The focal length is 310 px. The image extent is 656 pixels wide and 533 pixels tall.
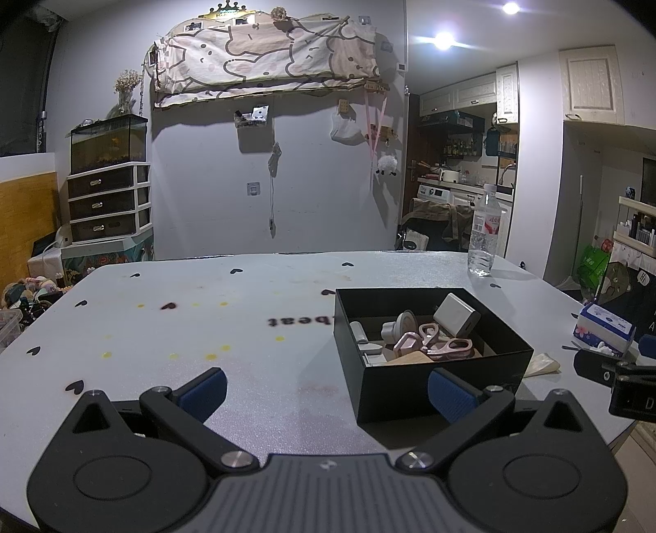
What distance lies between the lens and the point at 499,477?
0.049 metres

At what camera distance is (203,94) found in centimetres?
96.7

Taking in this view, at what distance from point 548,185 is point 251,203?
1.763 m

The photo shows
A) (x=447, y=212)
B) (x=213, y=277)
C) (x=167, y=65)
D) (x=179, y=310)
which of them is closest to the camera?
(x=179, y=310)

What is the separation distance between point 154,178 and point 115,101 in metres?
0.454

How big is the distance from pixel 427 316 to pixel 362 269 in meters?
0.272

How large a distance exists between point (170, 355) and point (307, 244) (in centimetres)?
105.4

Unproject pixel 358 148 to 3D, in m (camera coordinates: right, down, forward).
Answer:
(0.139, -0.658, 1.218)

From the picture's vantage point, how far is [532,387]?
31.8 cm

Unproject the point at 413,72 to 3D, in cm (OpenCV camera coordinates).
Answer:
(81.6, -213.5, 221.6)

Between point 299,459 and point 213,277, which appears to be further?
point 213,277

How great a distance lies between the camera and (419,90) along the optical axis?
9.067 feet

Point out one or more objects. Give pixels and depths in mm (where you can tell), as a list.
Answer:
- black open box (389, 391): 267 mm
- tissue pack (606, 328)
- pink clip (408, 342): 344 mm
- water bottle (485, 232)
- white charger block (456, 317): 385 mm

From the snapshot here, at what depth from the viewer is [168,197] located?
1.158 metres

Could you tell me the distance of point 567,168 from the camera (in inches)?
51.85

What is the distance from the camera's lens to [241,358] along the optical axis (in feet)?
1.224

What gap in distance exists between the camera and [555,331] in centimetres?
44.7

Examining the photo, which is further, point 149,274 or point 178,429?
point 149,274
